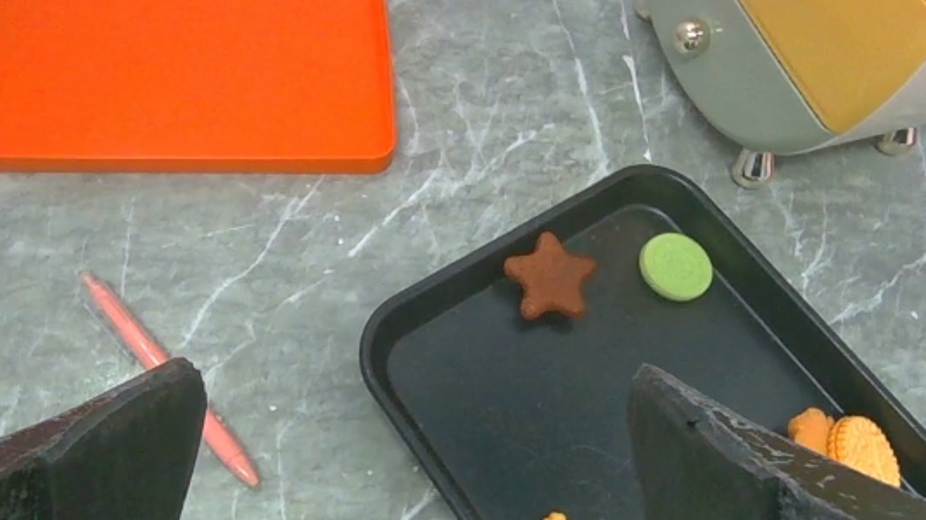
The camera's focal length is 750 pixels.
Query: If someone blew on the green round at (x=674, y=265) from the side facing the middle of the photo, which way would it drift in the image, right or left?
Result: right
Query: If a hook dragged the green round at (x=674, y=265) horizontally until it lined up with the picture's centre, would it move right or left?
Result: left
